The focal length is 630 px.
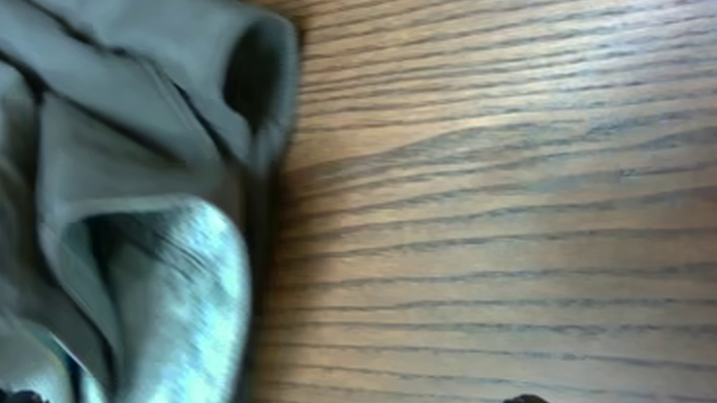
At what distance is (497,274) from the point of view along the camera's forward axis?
0.22 metres

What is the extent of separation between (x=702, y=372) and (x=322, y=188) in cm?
13.3

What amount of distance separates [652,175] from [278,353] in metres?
0.15

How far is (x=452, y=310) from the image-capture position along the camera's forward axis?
22.6 centimetres

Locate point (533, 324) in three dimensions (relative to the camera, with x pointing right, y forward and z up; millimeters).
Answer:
(56, 215, -40)

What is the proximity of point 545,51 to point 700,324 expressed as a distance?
0.09 metres

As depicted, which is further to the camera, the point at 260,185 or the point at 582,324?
the point at 260,185

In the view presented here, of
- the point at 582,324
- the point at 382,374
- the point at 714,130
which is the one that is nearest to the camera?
the point at 714,130

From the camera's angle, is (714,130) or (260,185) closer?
(714,130)

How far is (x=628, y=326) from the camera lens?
0.664 ft

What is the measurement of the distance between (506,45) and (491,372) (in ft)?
0.36

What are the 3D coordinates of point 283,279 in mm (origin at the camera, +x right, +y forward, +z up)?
(-31, 255, -32)

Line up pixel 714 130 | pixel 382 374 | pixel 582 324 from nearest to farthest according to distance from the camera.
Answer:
pixel 714 130 < pixel 582 324 < pixel 382 374

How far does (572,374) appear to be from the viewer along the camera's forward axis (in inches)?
8.35

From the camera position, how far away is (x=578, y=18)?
194 mm

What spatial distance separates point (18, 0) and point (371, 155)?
0.19 meters

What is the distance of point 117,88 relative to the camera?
244 millimetres

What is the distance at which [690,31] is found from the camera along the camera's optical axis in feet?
0.60

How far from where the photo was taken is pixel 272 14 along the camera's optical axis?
8.90 inches

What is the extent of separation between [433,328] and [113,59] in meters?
0.17

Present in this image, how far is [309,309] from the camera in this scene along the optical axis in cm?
25.2

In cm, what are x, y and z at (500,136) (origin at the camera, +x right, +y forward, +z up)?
(4.5, 20.9, 2.1)

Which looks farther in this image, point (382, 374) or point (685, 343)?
point (382, 374)
